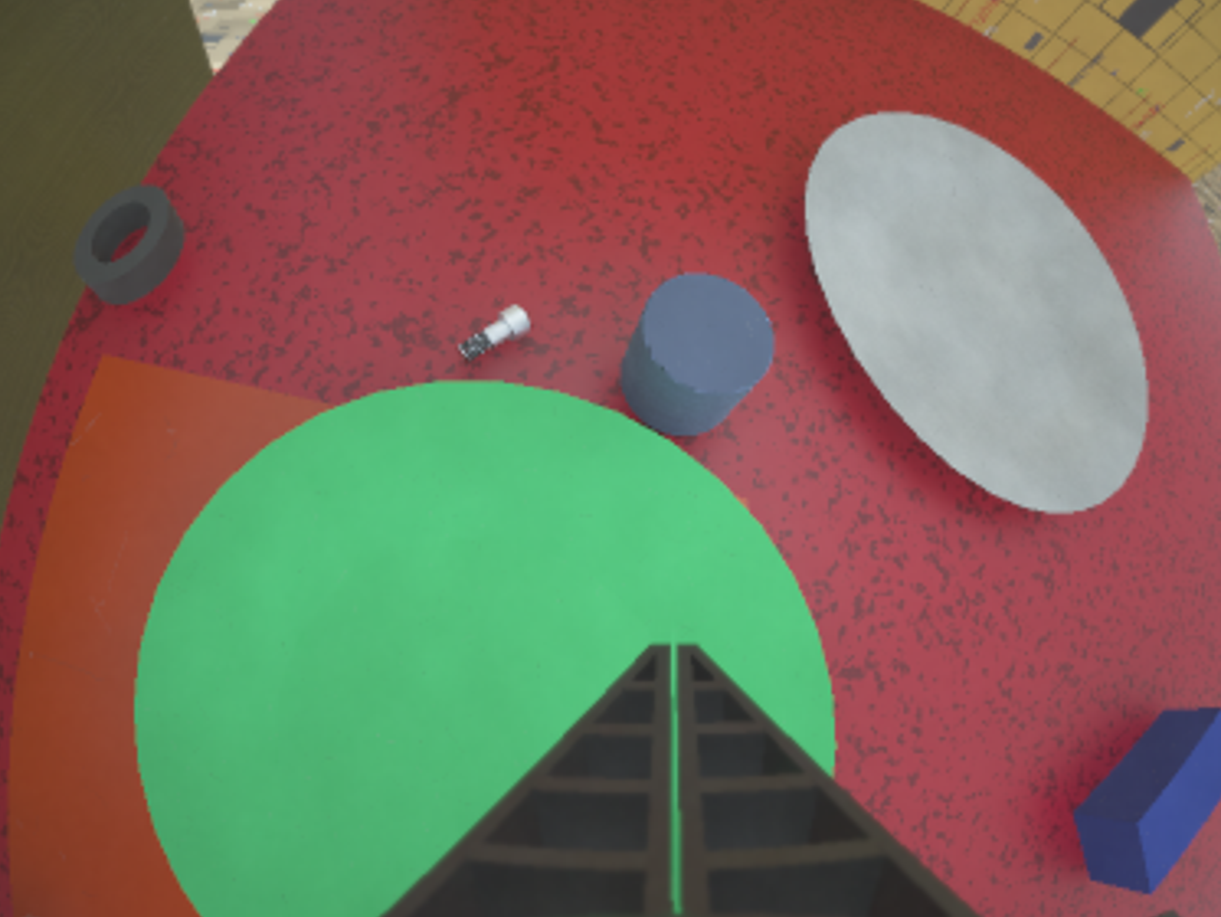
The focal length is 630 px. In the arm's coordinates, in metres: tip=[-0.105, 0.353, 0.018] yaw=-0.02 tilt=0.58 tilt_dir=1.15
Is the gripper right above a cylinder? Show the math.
Cylinder: pixel (695, 355)
Spot straight below the gripper: (610, 664)
Offset right in the image ≈ 0.020 m
Offset up in the image ≈ 0.096 m
Image right, in the arm's axes = (cos(yaw), sin(yaw)) = (cos(-0.02), sin(-0.02)) = (1.000, -0.020)
Image up, in the arm's axes = (-sin(yaw), cos(yaw)) = (0.020, 1.000)
Move = offset right * image right + offset up * image up = 0.020 * (1.000, -0.020) + 0.096 * (0.020, 1.000) = (0.022, 0.096) m
Goal = tip + move = (-0.105, 0.353) + (0.022, 0.096) = (-0.083, 0.449) m
Distance to move = sqrt(0.022^2 + 0.096^2) = 0.098 m
Lined up (within 0.02 m)? 0.098 >= 0.02, so no
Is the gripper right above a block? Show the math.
Block: pixel (1157, 800)
Spot straight below the gripper: (610, 664)
Offset right in the image ≈ 0.245 m
Offset up in the image ≈ -0.085 m
Image right, in the arm's axes = (cos(yaw), sin(yaw)) = (cos(-0.02), sin(-0.02)) = (1.000, -0.020)
Image up, in the arm's axes = (-sin(yaw), cos(yaw)) = (0.020, 1.000)
Move = offset right * image right + offset up * image up = 0.245 * (1.000, -0.020) + (-0.085) * (0.020, 1.000) = (0.243, -0.090) m
Goal = tip + move = (-0.105, 0.353) + (0.243, -0.090) = (0.138, 0.263) m
Distance to move = sqrt(0.243^2 + (-0.090)^2) = 0.259 m
Lined up (within 0.02 m)? 0.259 >= 0.02, so no
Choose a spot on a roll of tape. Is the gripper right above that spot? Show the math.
Roll of tape: pixel (116, 230)
Spot straight below the gripper: (610, 664)
Offset right in the image ≈ -0.234 m
Offset up in the image ≈ 0.166 m
Image right, in the arm's axes = (cos(yaw), sin(yaw)) = (cos(-0.02), sin(-0.02)) = (1.000, -0.020)
Image up, in the arm's axes = (-sin(yaw), cos(yaw)) = (0.020, 1.000)
Move = offset right * image right + offset up * image up = -0.234 * (1.000, -0.020) + 0.166 * (0.020, 1.000) = (-0.231, 0.171) m
Goal = tip + move = (-0.105, 0.353) + (-0.231, 0.171) = (-0.336, 0.524) m
Distance to move = sqrt((-0.231)^2 + 0.171^2) = 0.287 m
Lined up (within 0.02 m)? 0.287 >= 0.02, so no
